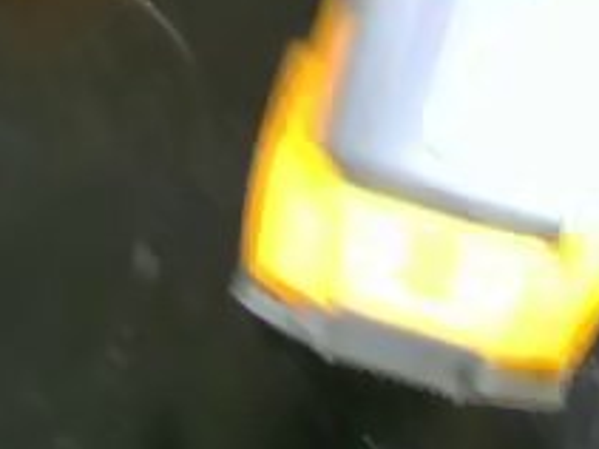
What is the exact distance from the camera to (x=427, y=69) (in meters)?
0.117

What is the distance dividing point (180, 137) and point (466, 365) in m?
0.079

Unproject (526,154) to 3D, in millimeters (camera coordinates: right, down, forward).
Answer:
(29, -9, 116)

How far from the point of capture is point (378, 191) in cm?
12.4

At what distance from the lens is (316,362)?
17.5 centimetres

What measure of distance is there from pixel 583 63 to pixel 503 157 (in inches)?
0.62

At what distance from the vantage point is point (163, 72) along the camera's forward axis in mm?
191

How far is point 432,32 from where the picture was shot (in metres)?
0.118

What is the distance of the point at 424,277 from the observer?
13.1 centimetres

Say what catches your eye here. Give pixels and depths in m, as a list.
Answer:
- truck (475, 69): 0.117 m

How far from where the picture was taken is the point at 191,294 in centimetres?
17.9

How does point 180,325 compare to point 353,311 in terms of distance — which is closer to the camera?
point 353,311

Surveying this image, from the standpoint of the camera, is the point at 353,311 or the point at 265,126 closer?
the point at 353,311

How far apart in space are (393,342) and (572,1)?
5.5cm

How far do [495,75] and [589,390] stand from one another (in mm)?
81

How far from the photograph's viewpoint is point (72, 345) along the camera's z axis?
178 millimetres

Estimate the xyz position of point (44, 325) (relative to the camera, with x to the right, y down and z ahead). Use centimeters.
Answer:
(-4.9, 1.9, 17.9)
